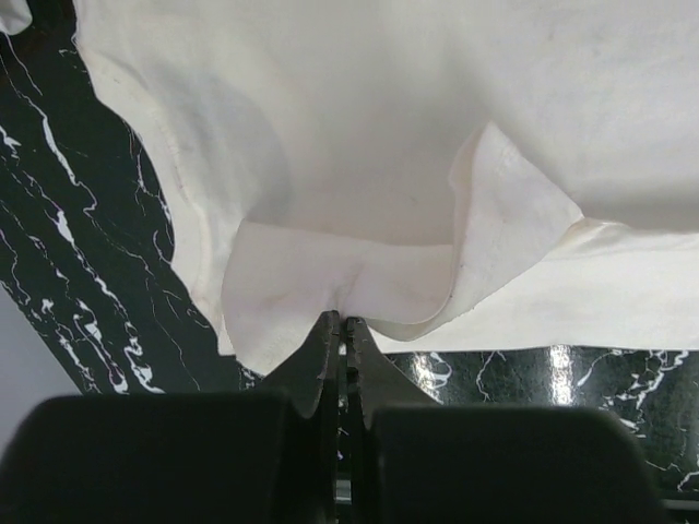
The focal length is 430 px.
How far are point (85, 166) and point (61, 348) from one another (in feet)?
0.726

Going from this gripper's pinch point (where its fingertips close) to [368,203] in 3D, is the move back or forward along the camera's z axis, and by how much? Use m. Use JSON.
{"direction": "forward", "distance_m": 0.117}

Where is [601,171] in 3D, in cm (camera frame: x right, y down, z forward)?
(13.4, -5.0, 22.6)

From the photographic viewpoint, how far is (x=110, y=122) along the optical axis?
280mm

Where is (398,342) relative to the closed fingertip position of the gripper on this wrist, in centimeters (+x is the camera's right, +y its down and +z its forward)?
(3.7, 3.8, 17.0)

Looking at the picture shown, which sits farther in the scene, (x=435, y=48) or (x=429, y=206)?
(x=429, y=206)

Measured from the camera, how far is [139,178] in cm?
29.8

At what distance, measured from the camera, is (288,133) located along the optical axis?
0.840ft

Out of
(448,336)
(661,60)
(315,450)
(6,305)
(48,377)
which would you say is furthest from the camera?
(48,377)

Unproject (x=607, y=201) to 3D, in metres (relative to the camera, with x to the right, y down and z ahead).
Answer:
(0.142, -0.036, 0.233)

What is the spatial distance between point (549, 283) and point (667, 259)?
0.064m

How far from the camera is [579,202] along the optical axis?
0.778ft

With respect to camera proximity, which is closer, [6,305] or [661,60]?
[661,60]

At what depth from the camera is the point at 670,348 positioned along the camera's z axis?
0.886ft

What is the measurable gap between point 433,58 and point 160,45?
158mm

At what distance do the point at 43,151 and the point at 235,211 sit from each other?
0.150 m

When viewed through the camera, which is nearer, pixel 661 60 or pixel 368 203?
pixel 661 60

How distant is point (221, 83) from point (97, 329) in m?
0.273

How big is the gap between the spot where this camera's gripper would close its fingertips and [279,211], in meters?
0.153

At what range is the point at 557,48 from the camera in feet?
0.669

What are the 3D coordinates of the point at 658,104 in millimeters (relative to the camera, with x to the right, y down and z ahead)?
(150, -79, 205)

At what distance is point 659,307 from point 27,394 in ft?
1.861

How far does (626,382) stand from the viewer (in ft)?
0.970

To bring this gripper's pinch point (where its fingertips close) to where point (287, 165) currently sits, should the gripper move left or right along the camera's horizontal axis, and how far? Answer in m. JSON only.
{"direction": "left", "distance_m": 0.038}

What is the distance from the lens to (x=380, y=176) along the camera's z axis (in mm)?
256

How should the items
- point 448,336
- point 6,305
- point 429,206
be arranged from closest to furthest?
point 429,206 < point 448,336 < point 6,305

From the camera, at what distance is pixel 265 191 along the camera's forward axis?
0.916 feet
